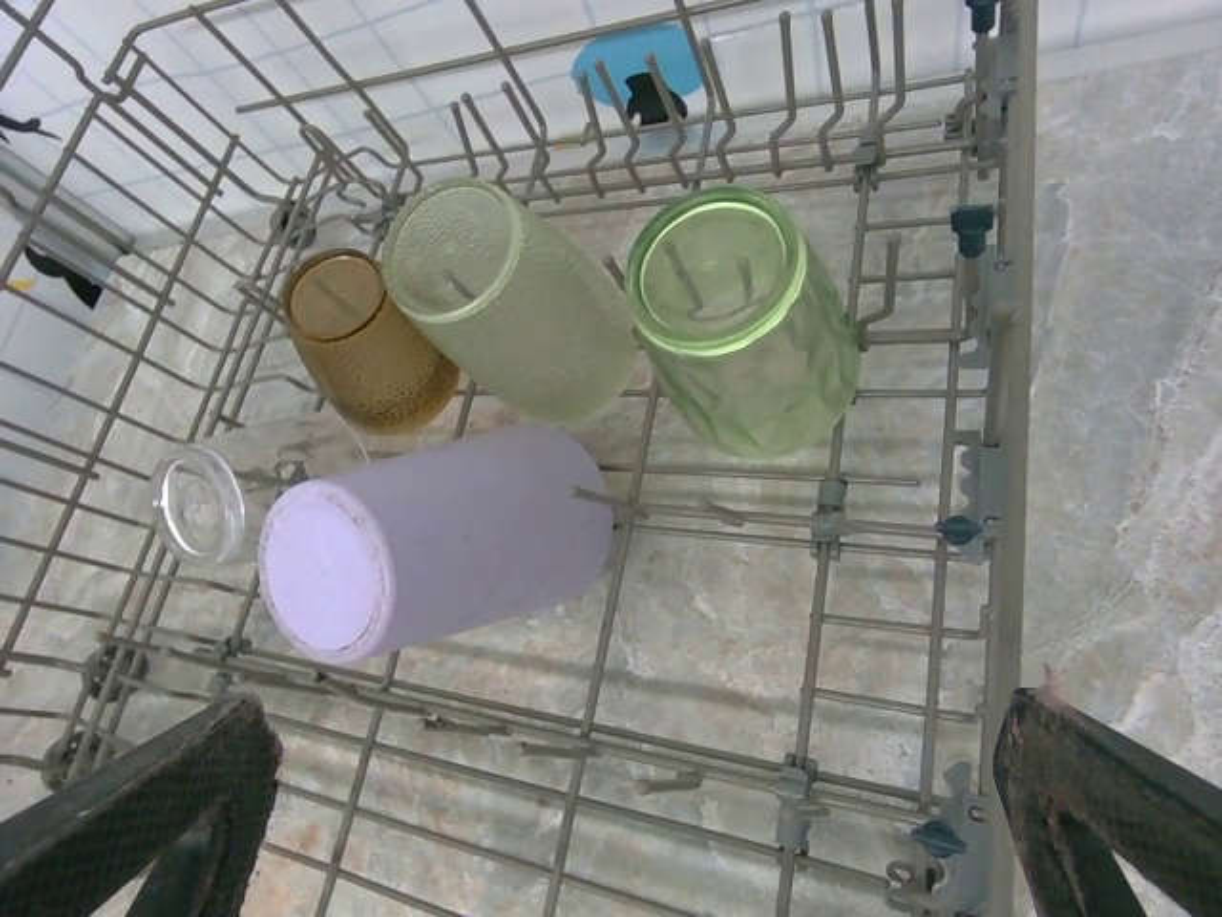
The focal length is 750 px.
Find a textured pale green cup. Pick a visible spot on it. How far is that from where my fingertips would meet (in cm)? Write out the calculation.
Where the fingertips would meet: pixel (634, 732), depth: about 9.5 cm
Textured pale green cup: pixel (516, 297), depth: about 27.5 cm
Forward = object depth - fingertip depth = 27.5 - 9.5 = 18.0 cm
Right of the fingertips: about -3.9 cm
Down from the fingertips: about -9.4 cm
Distance = sqrt(forward^2 + right^2 + down^2) = sqrt(18.0^2 + (-3.9)^2 + (-9.4)^2) = 20.7 cm
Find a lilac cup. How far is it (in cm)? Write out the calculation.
Position in the image: (430, 545)
Opposite edges: (409, 454), (458, 631)
Size in pixels = sqrt((458 - 409)^2 + (631 - 454)^2) = 184 px
True size: about 6.6 cm
Distance from the camera = focal length * true size / size in pixels = 750 * 6.6 / 184 = 26.9 cm
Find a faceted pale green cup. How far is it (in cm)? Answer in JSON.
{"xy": [736, 325], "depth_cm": 24.6}
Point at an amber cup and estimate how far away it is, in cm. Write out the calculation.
Position in the image: (363, 344)
Opposite edges: (301, 264), (424, 425)
Size in pixels = sqrt((424 - 301)^2 + (425 - 264)^2) = 203 px
True size: about 9.7 cm
Distance from the camera = focal length * true size / size in pixels = 750 * 9.7 / 203 = 35.8 cm
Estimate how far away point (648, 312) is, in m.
0.26
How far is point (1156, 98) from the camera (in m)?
0.36
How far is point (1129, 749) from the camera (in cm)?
7.3
